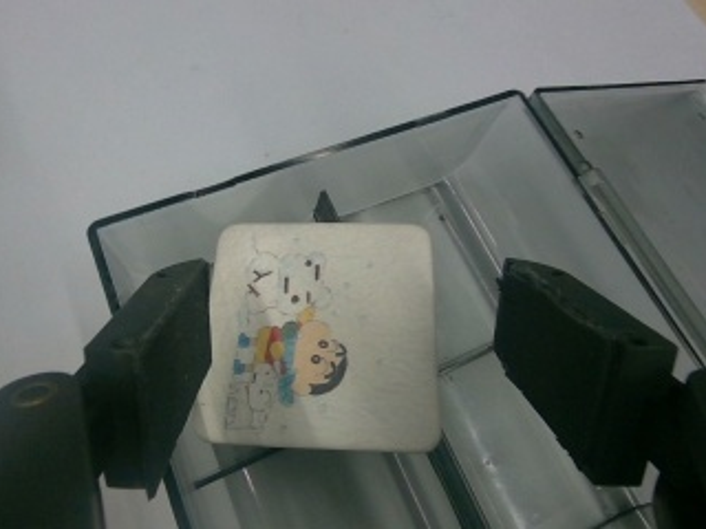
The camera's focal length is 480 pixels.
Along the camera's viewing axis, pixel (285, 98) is 7.1in out.
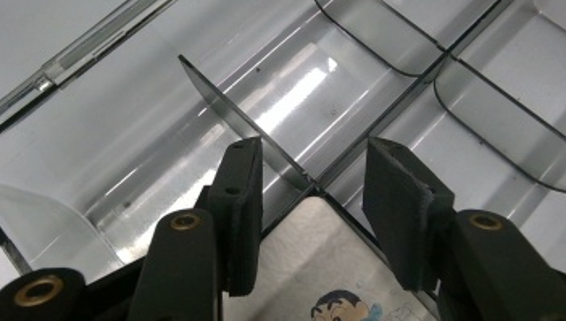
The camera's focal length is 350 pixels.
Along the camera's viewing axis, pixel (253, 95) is 5.2in out.
